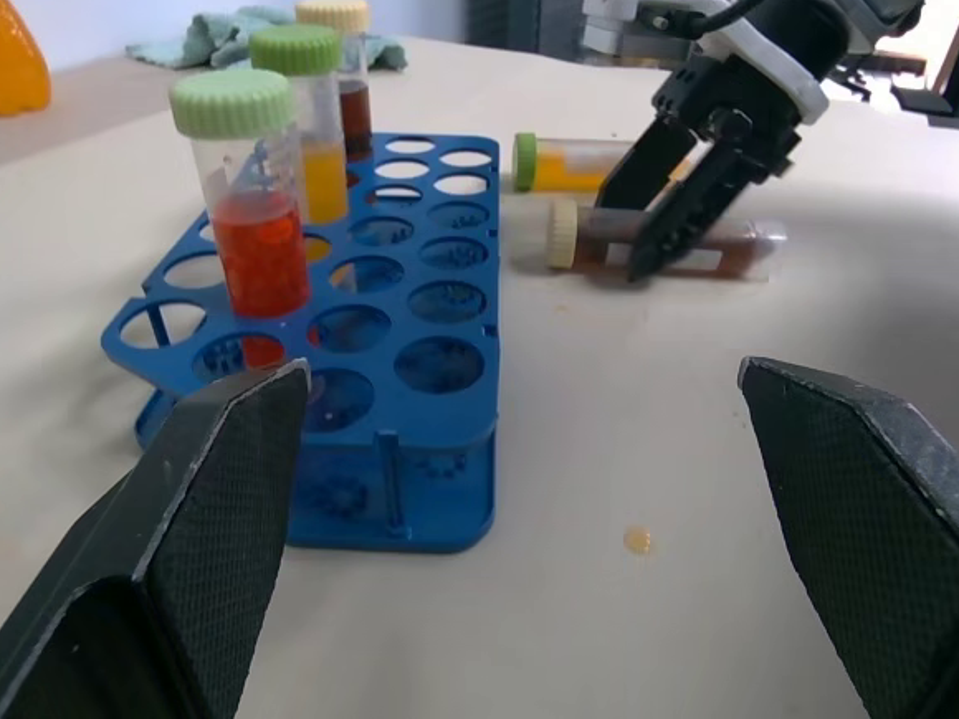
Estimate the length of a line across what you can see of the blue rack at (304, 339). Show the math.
Real size ≈ 12.8 cm
Opposite edges: (103, 334), (498, 345)
Size in pixels = sqrt((498 - 103)^2 + (345 - 334)^2) = 395 px
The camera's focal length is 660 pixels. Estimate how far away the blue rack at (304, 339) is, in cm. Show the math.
Distance = focal length * real size / size in pixels = 660 * 12.8 / 395 = 21.4 cm
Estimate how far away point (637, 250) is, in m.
0.306
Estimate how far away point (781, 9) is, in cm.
26.8
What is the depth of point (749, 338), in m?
0.283
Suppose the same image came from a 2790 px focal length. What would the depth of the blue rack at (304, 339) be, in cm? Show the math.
Distance = focal length * real size / size in pixels = 2790 * 12.8 / 395 = 90.4 cm
